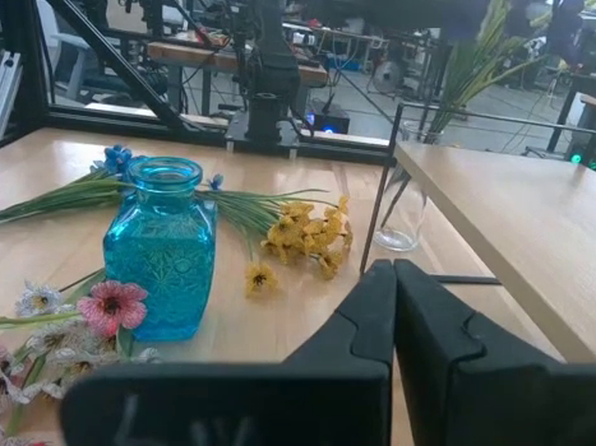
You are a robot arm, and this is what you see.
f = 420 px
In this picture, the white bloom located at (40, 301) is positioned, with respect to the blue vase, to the left.
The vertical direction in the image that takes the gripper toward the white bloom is down.
